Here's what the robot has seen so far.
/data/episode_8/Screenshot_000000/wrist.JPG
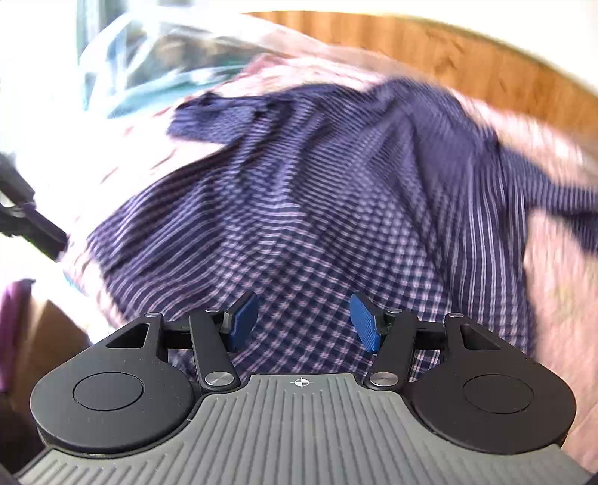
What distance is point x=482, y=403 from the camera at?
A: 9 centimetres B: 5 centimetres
B: 5 centimetres

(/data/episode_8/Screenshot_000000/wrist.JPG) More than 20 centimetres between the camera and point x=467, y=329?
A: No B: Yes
A: No

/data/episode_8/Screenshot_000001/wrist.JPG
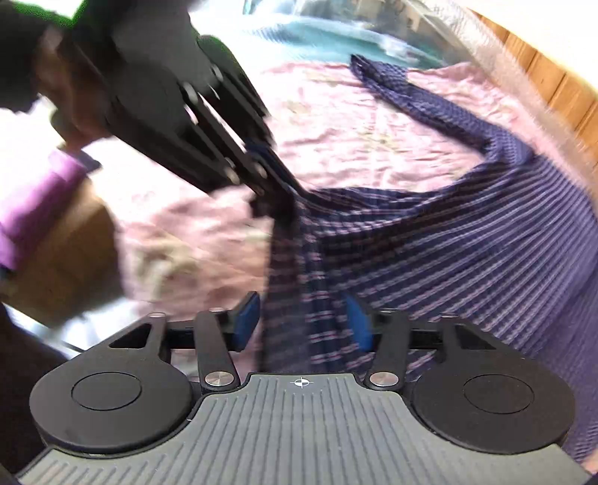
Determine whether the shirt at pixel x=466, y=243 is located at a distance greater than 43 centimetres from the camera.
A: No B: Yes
A: No

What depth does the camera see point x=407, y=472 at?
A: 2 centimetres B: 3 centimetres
B: 3 centimetres

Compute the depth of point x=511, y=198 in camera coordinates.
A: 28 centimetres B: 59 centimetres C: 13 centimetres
A: 28 centimetres

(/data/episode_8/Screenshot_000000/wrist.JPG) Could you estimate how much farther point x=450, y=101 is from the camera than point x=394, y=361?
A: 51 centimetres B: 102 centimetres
A: 51 centimetres

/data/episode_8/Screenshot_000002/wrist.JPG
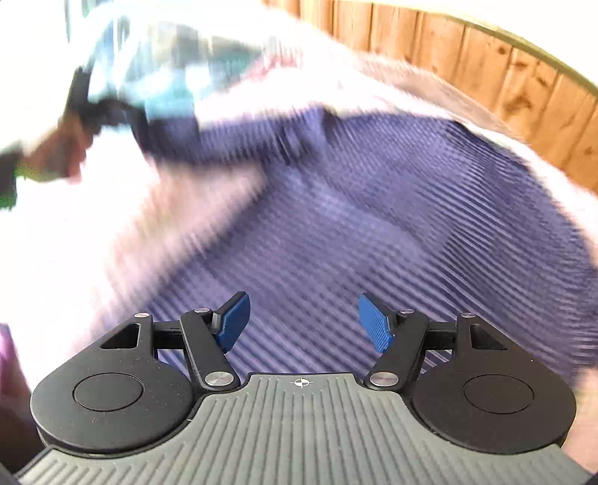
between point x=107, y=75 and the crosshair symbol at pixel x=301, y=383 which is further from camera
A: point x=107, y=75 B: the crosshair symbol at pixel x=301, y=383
A: point x=107, y=75

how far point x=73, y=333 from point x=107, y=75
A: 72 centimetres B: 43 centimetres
A: 72 centimetres

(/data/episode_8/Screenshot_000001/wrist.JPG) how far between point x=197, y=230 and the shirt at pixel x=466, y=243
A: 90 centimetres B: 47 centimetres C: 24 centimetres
C: 24 centimetres

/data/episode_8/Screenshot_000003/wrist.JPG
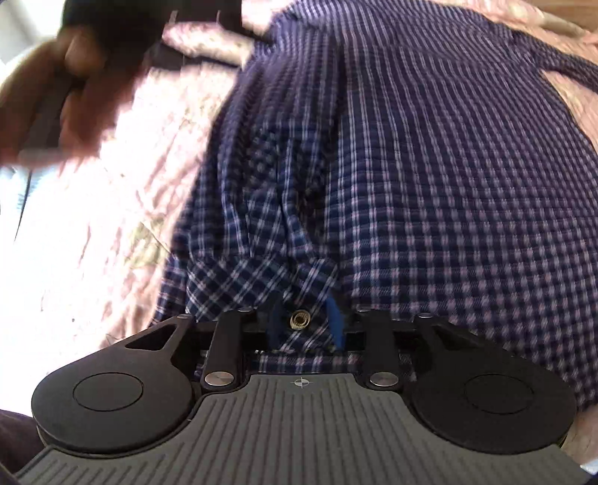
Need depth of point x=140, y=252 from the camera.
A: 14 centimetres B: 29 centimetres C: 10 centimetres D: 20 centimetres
D: 20 centimetres

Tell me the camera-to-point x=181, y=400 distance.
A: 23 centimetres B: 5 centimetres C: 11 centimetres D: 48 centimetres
B: 5 centimetres

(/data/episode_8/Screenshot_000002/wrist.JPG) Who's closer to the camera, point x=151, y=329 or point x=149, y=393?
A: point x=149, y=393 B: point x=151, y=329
A: point x=149, y=393

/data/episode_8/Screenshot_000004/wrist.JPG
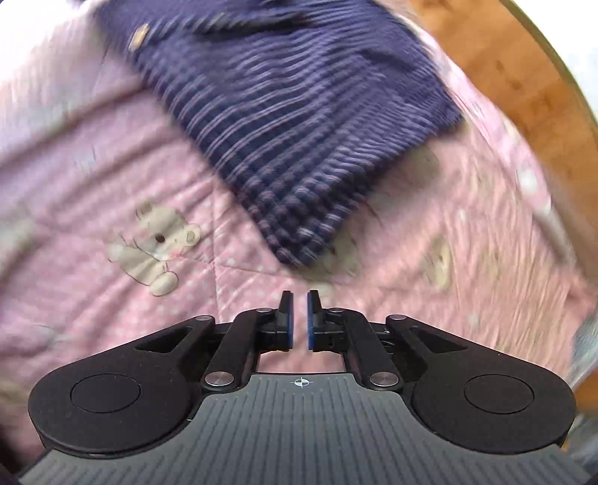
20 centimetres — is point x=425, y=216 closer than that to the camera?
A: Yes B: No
B: No

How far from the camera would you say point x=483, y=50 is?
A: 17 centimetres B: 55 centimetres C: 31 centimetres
C: 31 centimetres

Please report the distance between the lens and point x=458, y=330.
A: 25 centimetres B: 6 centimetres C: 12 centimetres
A: 25 centimetres

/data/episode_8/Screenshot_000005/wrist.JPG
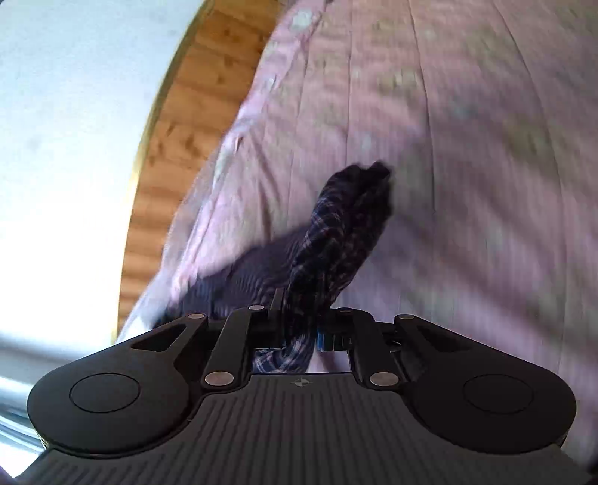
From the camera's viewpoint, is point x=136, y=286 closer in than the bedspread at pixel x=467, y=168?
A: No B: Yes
A: No

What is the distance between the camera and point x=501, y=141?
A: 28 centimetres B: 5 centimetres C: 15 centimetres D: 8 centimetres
C: 15 centimetres

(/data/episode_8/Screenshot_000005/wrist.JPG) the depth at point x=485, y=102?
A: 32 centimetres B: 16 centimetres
B: 16 centimetres

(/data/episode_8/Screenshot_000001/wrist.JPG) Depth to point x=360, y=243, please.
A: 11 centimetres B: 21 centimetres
B: 21 centimetres

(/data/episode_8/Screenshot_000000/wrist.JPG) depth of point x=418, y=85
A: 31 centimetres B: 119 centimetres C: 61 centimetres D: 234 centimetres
C: 61 centimetres

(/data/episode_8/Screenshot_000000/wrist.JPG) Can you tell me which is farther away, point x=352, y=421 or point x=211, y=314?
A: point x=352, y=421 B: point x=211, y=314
B: point x=211, y=314

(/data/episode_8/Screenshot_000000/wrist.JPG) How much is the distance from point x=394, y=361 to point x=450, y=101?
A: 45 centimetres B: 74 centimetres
B: 74 centimetres

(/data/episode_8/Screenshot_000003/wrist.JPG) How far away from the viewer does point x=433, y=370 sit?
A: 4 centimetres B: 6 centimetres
B: 6 centimetres

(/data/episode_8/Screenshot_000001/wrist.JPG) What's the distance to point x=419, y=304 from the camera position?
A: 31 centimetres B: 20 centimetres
B: 20 centimetres

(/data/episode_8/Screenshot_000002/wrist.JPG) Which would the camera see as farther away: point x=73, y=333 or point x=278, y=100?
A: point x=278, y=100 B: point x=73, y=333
A: point x=278, y=100

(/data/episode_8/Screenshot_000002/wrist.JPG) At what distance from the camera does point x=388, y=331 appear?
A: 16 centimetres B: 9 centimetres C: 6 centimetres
B: 9 centimetres

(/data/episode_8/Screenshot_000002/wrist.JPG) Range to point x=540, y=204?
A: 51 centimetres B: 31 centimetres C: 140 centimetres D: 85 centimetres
B: 31 centimetres

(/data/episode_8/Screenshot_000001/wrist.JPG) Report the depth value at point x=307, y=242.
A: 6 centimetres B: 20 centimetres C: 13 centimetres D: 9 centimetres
B: 20 centimetres

